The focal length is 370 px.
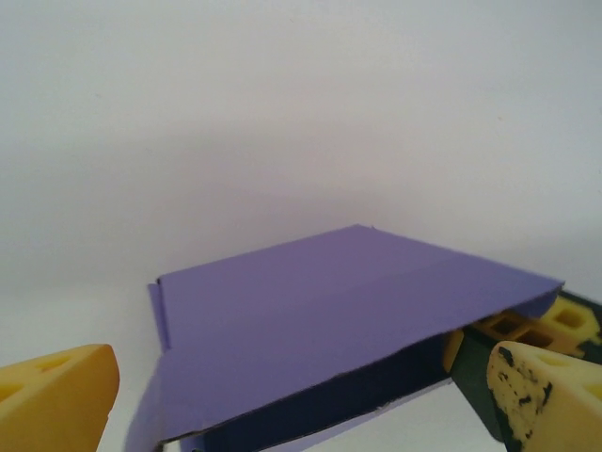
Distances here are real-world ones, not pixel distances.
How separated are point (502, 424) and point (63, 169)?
284mm

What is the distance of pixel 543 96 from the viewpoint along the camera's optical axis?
1.407 ft

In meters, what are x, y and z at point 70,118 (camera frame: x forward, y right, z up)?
(0.269, -0.168, 0.079)

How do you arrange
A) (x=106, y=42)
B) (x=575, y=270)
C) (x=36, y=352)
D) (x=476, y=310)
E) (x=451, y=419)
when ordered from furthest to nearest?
(x=575, y=270)
(x=106, y=42)
(x=451, y=419)
(x=36, y=352)
(x=476, y=310)

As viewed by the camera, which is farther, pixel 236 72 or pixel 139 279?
pixel 236 72

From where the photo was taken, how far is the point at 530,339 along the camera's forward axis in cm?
16.0

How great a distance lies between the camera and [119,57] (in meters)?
0.297

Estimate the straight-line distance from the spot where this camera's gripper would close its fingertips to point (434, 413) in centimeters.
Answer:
22.0

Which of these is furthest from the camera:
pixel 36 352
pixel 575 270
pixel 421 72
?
pixel 421 72

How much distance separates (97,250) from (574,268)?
16.15 inches

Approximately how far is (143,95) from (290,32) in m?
0.158

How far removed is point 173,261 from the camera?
25.3 cm

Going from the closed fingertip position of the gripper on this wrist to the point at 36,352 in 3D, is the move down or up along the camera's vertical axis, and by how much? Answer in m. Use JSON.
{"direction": "down", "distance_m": 0.039}

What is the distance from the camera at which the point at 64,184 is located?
25.1 cm

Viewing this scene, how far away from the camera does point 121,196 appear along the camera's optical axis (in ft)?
0.849

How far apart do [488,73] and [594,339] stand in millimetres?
355

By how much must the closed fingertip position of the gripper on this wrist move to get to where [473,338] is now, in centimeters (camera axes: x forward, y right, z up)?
(7.0, 7.6, -1.6)

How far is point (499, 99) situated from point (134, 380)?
439 millimetres

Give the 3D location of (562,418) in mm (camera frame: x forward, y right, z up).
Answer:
(67, 49, -35)

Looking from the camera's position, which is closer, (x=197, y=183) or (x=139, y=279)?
(x=139, y=279)

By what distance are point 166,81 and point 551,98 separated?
0.430 meters

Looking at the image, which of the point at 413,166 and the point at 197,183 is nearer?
the point at 197,183

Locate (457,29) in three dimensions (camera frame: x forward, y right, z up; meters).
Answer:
(0.430, 0.188, 0.231)

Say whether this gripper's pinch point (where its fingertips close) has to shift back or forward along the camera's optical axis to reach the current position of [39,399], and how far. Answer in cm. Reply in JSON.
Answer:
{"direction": "back", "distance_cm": 2.5}

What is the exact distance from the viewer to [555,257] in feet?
1.138

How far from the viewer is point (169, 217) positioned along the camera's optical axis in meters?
0.263

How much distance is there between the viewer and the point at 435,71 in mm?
394
